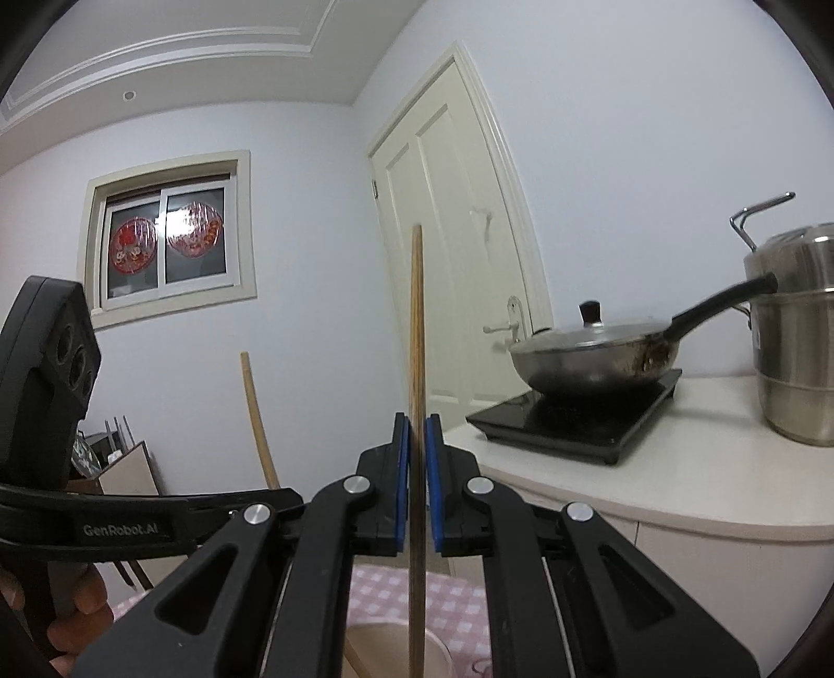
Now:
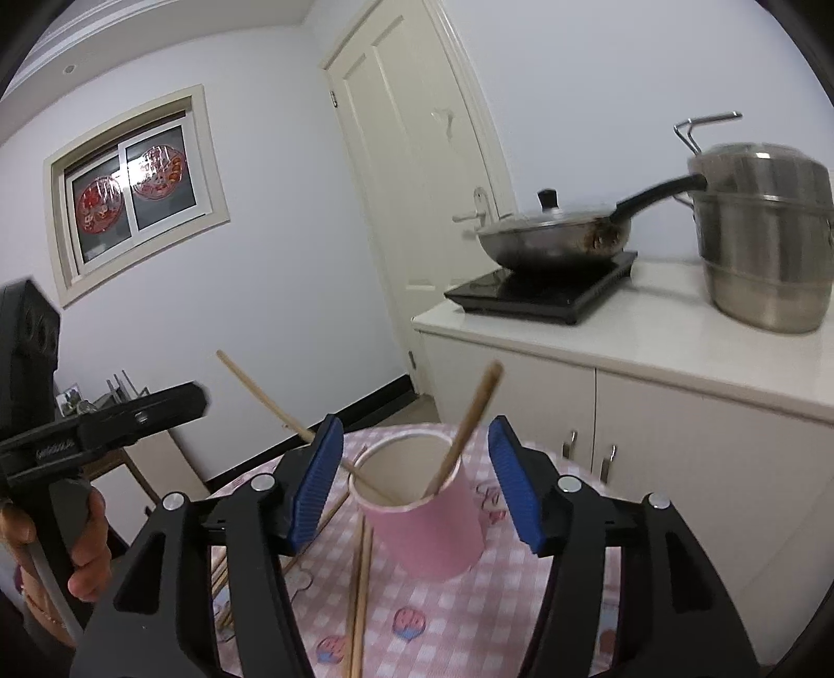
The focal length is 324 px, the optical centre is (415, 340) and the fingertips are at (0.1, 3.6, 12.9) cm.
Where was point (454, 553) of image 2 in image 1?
out of view
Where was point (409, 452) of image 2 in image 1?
[385, 643]
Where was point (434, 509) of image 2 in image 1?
out of view
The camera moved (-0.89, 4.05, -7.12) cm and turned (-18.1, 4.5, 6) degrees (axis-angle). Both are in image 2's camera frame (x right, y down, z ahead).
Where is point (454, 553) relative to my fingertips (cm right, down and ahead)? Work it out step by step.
Match in image 1: out of view, so can't triangulate
Depth ≈ 20.1 cm
Right of the camera ≈ 2.9 cm
Down from the camera ≈ 15.7 cm
Offset = (right, down, depth) − fingertips = (2.9, 15.7, 20.1) − (0.1, 3.6, 12.9) = (2.8, 12.1, 7.2) cm
Would closing now pinch that exact spot? no
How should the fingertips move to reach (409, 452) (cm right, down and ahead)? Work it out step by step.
Match in image 1: (385, 643)
Lens distortion: too large to triangulate
Depth ≈ 24.6 cm
Right of the camera ≈ -0.5 cm
Down from the camera ≈ 8.9 cm
Offset = (right, down, depth) − fingertips = (-0.5, 8.9, 24.6) − (0.1, 3.6, 12.9) = (-0.6, 5.3, 11.7) cm
Would closing now pinch that exact spot? no
